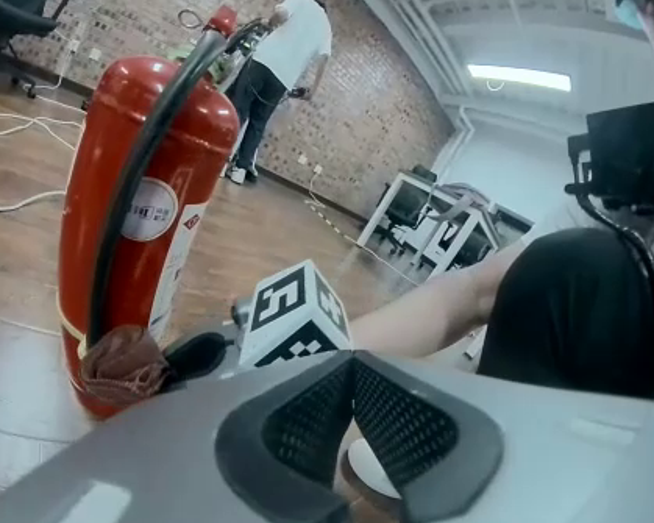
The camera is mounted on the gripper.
I want to know how far the spot at pixel [433, 35] is from the camera. In m, please.
Answer: 1.76 metres
At what distance from the camera does the spot at pixel [358, 236] appear (m)?
Answer: 2.15 metres
which one is more distant the spot at pixel [511, 166] or the spot at pixel [511, 41]
Answer: the spot at pixel [511, 166]
Estimate the camera's range to the spot at pixel [494, 205]. In m, please.
Answer: 2.61 metres
Distance from the spot at pixel [390, 114] to the spot at pixel [494, 205] (m)?
Answer: 1.83 metres
Where along the depth axis is the spot at pixel [390, 114], counting from the camera (m)?
Answer: 2.55 metres
